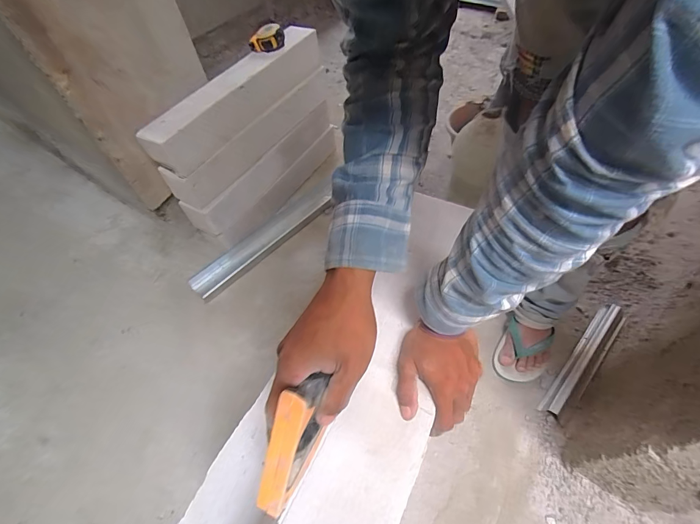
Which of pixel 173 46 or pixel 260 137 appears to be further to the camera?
pixel 260 137

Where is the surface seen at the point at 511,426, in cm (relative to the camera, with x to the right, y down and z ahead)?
(34.4, 35.1, 74.8)

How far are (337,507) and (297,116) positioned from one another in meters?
1.043

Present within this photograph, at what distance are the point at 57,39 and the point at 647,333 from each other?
1.267 m

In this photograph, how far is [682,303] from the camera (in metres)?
0.631

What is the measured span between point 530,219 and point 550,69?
1.500 ft

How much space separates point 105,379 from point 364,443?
2.601 feet

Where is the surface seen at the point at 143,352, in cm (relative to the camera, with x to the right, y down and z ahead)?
(-53.7, 23.4, 90.6)

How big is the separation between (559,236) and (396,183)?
0.135 meters

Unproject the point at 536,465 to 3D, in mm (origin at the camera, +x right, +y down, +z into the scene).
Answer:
(372, 407, 700)

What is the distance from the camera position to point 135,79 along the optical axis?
2.604 feet

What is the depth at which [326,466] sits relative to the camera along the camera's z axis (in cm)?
37.7

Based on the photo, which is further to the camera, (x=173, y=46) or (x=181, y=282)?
(x=181, y=282)

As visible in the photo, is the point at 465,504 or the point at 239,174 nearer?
the point at 465,504

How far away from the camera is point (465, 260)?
0.311m

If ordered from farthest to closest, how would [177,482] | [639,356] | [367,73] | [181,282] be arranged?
[181,282], [177,482], [639,356], [367,73]

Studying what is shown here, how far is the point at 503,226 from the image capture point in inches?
10.06

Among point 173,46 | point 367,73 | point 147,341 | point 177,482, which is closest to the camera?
point 367,73

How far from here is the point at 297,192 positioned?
118.6cm

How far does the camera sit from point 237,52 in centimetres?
164.2

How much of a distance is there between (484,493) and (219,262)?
86.5 centimetres

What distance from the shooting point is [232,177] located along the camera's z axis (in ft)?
3.133

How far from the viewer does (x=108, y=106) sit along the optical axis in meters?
0.781
